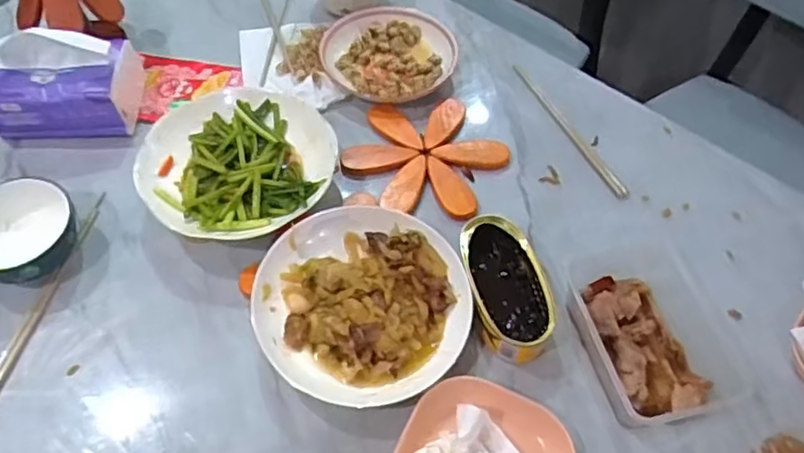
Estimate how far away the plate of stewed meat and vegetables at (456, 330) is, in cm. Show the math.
Opposite edges: (249, 307), (473, 307)
Actual size ≈ 21.7 cm
Size in pixels = 473 - 249 = 224 px
Focal length ≈ 650 px
Distance = focal length × actual size / size in pixels = 650 × 21.7 / 224 = 63.0 cm
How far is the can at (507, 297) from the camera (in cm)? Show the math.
Opposite edges: (490, 214), (529, 361)
Actual size ≈ 15.1 cm
Size in pixels = √((529 - 490)² + (361 - 214)²) = 152 px
Distance = focal length × actual size / size in pixels = 650 × 15.1 / 152 = 64.6 cm
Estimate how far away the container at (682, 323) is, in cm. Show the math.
Opposite edges: (616, 244), (694, 417)
Actual size ≈ 18.5 cm
Size in pixels = √((694 - 616)² + (417 - 244)²) = 190 px
Distance = focal length × actual size / size in pixels = 650 × 18.5 / 190 = 63.3 cm
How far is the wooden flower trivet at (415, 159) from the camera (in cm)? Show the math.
Opposite edges: (339, 156), (511, 156)
Actual size ≈ 20.0 cm
Size in pixels = 511 - 339 = 172 px
Distance = focal length × actual size / size in pixels = 650 × 20.0 / 172 = 75.6 cm
